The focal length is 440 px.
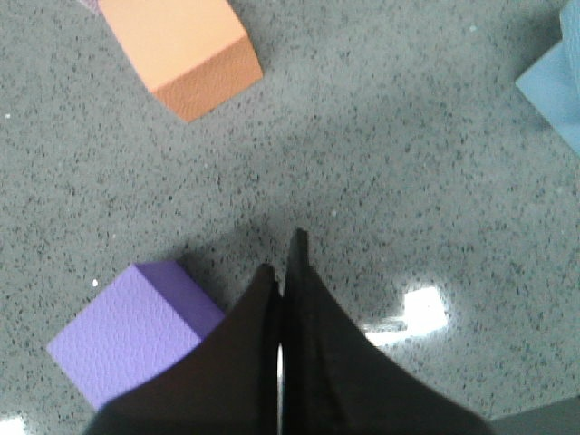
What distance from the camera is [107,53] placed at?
0.302 meters

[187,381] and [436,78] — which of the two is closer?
[187,381]

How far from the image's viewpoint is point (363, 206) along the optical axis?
270mm

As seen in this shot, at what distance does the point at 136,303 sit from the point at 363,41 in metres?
0.205

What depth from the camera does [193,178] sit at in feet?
0.932

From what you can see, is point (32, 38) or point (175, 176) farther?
point (32, 38)

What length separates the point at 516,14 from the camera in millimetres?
276

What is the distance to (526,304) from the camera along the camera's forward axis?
10.02 inches

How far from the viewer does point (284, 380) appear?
4.15 inches

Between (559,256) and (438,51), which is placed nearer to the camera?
(559,256)

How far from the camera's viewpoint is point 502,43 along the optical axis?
0.275m

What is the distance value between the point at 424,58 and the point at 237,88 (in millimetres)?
118

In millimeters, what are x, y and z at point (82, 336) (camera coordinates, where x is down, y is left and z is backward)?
(68, 101, -217)

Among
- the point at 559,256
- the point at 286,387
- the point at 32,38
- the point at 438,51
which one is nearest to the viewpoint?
the point at 286,387

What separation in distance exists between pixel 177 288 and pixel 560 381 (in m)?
0.217

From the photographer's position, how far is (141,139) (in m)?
0.291

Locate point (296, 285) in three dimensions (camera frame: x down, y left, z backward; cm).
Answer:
(2.2, -0.1, -11.0)

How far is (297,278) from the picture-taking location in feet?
0.361

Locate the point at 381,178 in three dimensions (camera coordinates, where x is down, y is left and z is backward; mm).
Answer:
(-11, -56, -272)

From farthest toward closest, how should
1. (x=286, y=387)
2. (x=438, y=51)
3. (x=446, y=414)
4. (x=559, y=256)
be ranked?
(x=438, y=51)
(x=559, y=256)
(x=286, y=387)
(x=446, y=414)

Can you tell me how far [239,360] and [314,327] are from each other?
18 mm

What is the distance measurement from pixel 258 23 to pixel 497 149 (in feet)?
0.559

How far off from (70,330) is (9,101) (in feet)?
0.580
